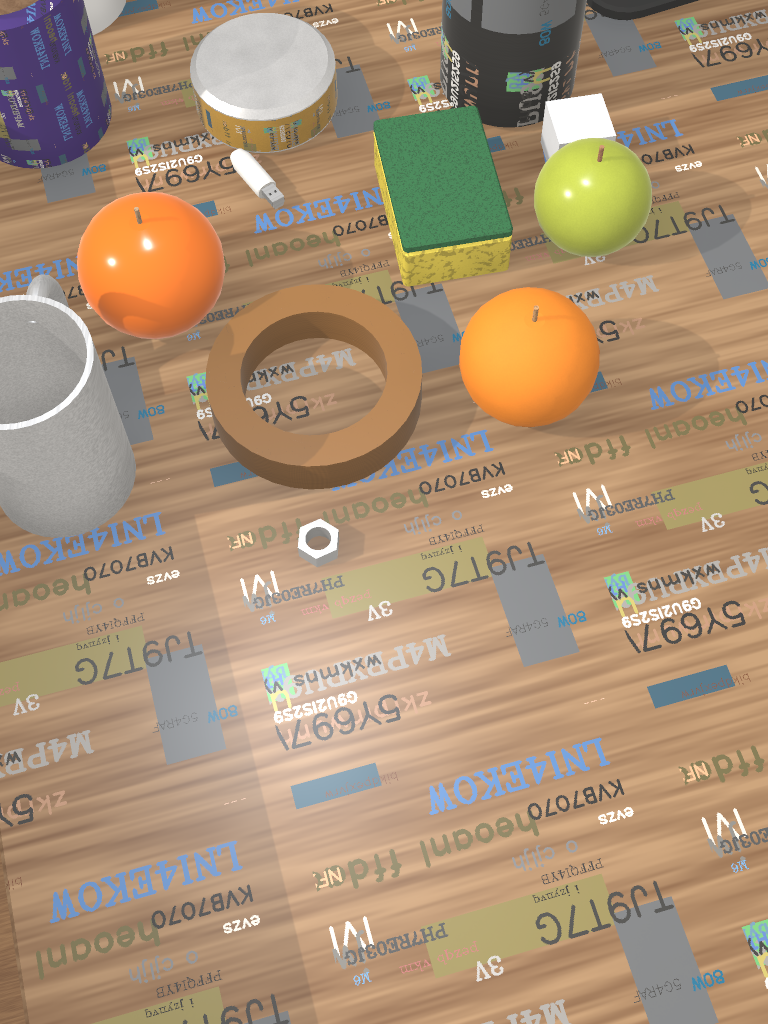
Prompt: How much farther into the scene does the plug at x=256, y=177 lie than the mug at x=68, y=444?
Response: 15.9 cm

Prompt: camera to the can at x=264, y=82 distance pls
Response: 76.7 cm

Prompt: Between the mug at x=68, y=444 and the can at x=264, y=82, what's the distance?
Response: 28.0 cm

